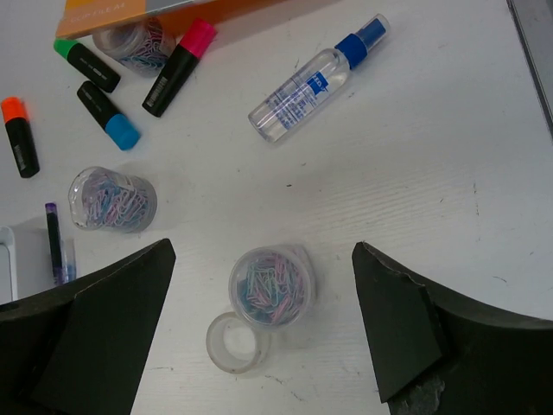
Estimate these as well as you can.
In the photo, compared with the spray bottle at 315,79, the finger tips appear lower.
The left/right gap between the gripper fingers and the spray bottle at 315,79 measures 36 mm to the right.
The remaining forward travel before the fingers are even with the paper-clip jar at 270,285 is 27 mm.
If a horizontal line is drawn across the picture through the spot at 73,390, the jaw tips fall above it.
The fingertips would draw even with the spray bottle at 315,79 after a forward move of 168 mm.
